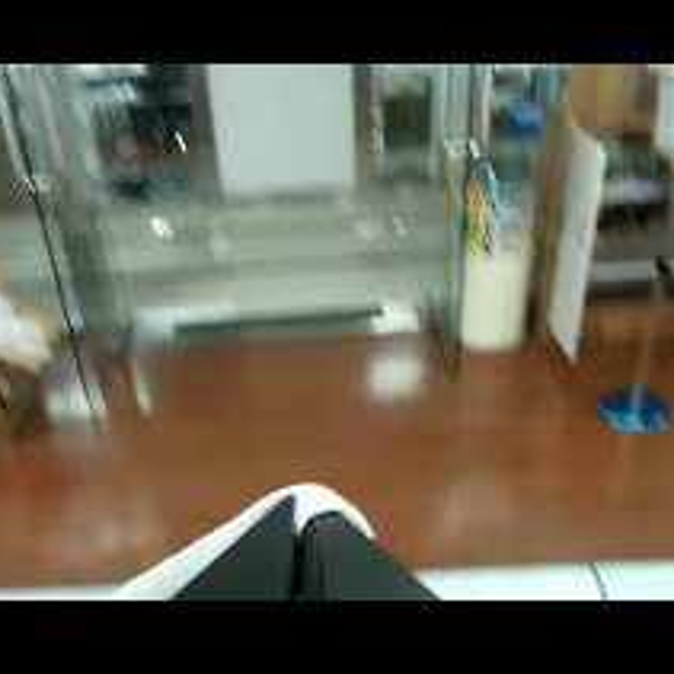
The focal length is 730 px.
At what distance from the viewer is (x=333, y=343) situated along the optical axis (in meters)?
1.513

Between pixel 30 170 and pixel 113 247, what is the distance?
275 mm

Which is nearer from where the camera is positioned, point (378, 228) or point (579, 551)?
point (579, 551)

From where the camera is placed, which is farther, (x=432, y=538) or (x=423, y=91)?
(x=423, y=91)

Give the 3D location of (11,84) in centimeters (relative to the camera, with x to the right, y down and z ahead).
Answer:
(-56.7, -44.0, 127.3)

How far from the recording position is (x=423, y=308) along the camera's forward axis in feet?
5.550

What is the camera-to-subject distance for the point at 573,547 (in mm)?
973

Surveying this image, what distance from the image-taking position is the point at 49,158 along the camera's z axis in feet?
4.509

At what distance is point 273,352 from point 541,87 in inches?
27.45

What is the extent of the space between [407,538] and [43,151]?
37.93 inches

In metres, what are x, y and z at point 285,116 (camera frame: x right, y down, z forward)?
(-0.103, -0.439, 1.479)

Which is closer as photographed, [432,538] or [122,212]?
[432,538]

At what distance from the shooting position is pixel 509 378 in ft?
4.481

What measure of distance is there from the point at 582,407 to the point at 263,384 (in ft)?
1.871

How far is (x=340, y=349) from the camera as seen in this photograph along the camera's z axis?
4.892 ft

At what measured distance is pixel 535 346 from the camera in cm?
146.4

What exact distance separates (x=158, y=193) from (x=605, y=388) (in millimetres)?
961

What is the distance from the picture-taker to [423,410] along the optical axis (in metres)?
1.283

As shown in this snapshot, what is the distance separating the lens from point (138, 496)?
3.636 ft

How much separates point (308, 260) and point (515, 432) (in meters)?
0.632

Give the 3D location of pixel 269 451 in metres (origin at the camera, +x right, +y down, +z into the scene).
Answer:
(-0.110, 0.190, 1.196)
